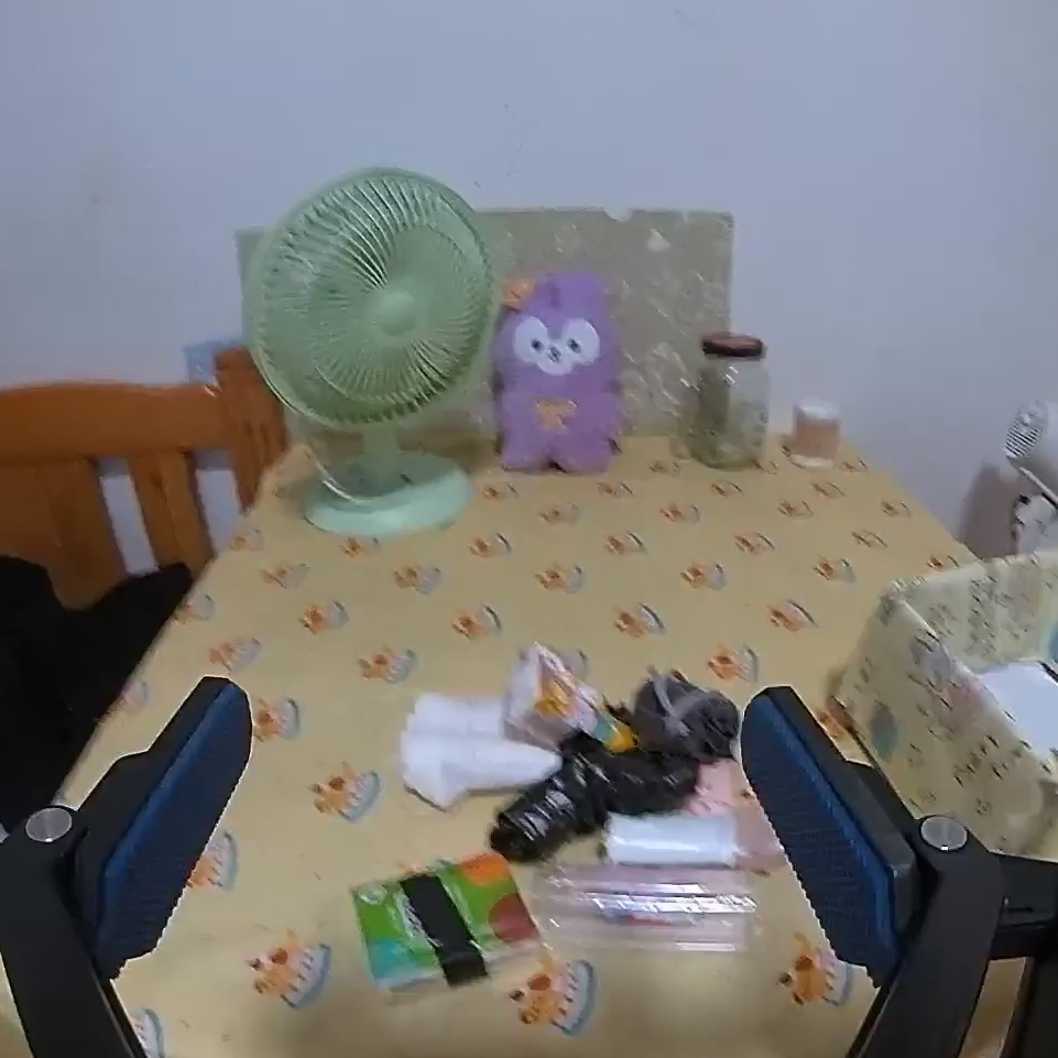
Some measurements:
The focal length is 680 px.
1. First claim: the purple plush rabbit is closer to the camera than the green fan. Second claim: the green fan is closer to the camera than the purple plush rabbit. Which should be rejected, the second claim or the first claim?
the first claim
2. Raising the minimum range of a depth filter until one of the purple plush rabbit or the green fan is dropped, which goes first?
the green fan
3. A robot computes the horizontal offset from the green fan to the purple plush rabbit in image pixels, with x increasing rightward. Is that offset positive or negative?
positive
